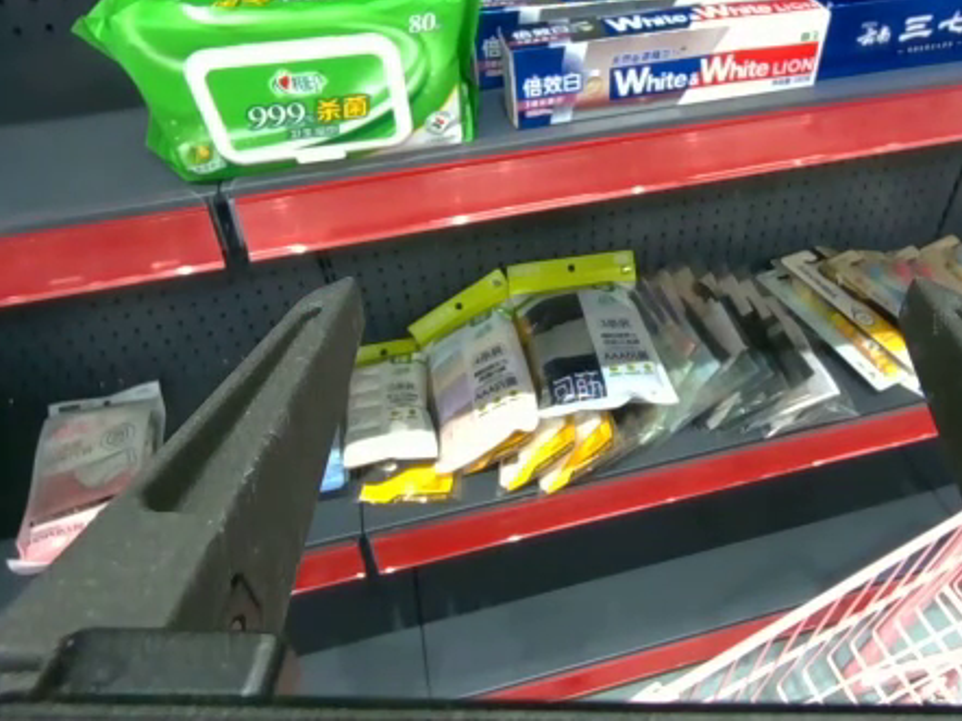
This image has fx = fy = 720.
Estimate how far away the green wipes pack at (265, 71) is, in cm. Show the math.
Real size ≈ 18.3 cm
Edge pixels: (137, 84), (470, 52)
Apparent size = √((470 − 137)² + (84 − 52)²) = 335 px
Depth = focal length × real size / apparent size = 720 × 18.3 / 335 = 39.3 cm
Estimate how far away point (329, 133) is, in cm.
43.2
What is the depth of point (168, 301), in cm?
80.6
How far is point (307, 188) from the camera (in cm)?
44.0
